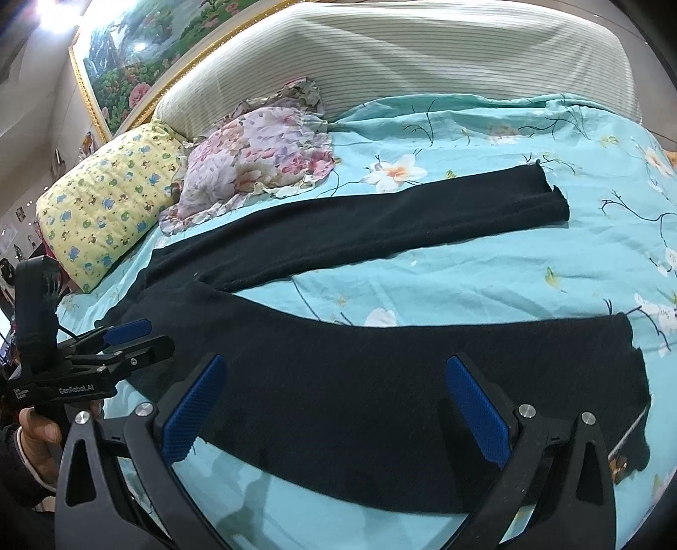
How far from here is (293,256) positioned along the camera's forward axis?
291 mm

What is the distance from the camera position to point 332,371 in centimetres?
17.2

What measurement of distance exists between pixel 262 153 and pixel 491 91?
19.47 inches

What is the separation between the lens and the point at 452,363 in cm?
10.6

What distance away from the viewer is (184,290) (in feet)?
1.034

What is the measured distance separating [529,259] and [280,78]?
58.6 centimetres

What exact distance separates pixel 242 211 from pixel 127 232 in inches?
14.49

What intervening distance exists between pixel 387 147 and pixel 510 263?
1.118ft

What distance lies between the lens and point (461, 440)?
0.107 meters

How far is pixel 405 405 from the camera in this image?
13.4 cm

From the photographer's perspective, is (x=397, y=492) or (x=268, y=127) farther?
(x=268, y=127)

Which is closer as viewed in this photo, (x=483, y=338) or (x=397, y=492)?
(x=397, y=492)

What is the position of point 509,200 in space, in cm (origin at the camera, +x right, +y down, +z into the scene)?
(17.3, -7.8, 21.1)

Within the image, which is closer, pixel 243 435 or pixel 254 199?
pixel 243 435

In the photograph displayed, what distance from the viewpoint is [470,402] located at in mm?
84

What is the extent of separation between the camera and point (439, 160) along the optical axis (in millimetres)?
348

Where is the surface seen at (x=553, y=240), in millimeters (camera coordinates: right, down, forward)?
(193, -33, 170)
